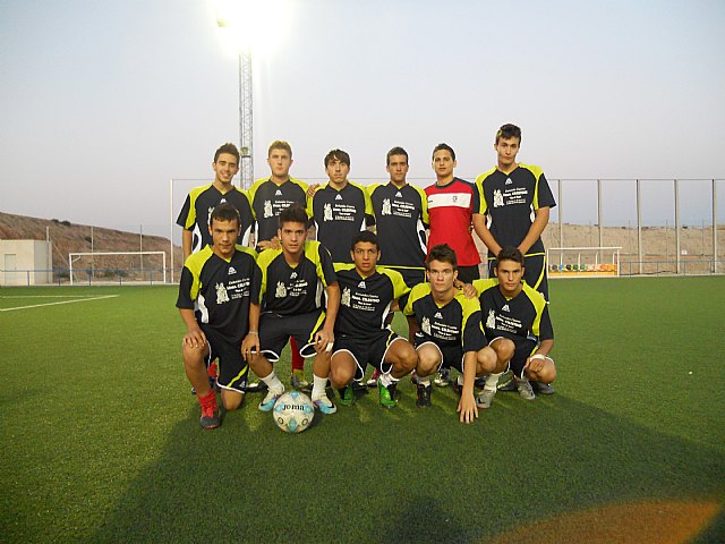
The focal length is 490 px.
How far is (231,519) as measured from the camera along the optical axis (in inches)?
67.9

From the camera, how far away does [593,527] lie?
5.46ft

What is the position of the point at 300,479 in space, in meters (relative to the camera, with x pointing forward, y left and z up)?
(2.03, 0.26, -0.86)

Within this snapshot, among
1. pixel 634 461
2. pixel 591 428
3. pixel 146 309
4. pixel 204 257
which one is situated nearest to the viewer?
pixel 634 461

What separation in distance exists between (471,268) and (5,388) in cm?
367

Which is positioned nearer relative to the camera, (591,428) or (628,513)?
(628,513)

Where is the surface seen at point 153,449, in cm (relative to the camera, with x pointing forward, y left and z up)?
(242, 103, -87)

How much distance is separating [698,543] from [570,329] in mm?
4989

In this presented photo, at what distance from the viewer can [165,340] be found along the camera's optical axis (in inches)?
231

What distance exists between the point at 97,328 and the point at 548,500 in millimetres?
6825

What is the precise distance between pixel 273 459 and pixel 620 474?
4.92 feet

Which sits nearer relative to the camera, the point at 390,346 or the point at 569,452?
the point at 569,452

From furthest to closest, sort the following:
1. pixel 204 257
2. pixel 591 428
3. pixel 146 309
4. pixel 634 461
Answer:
pixel 146 309
pixel 204 257
pixel 591 428
pixel 634 461

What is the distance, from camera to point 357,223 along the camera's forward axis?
4062 millimetres

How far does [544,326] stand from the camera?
328 cm

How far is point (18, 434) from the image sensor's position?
2.62 m

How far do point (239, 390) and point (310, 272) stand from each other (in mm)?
894

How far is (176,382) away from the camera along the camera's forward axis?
12.5 ft

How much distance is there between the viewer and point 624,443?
93.7 inches

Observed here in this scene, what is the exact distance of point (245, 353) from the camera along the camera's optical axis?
3.08 meters

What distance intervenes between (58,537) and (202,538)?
1.60 feet

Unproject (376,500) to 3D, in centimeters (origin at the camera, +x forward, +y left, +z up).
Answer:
(184, -5, -85)

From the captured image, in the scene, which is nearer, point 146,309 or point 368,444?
point 368,444
